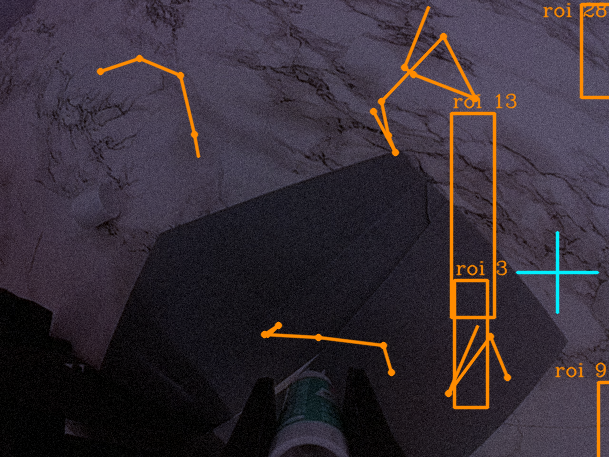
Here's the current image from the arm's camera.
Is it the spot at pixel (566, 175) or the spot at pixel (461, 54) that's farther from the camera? The spot at pixel (461, 54).
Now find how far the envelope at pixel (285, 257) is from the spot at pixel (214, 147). 7.1 cm.
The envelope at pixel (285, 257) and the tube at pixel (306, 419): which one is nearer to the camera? The tube.
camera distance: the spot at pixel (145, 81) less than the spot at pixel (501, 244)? No.
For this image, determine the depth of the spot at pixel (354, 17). 18.4 cm.
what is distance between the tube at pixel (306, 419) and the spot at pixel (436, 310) 8.1 cm.
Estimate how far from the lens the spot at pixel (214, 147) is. 16.6 cm.
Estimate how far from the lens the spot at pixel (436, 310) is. 12.7 cm.
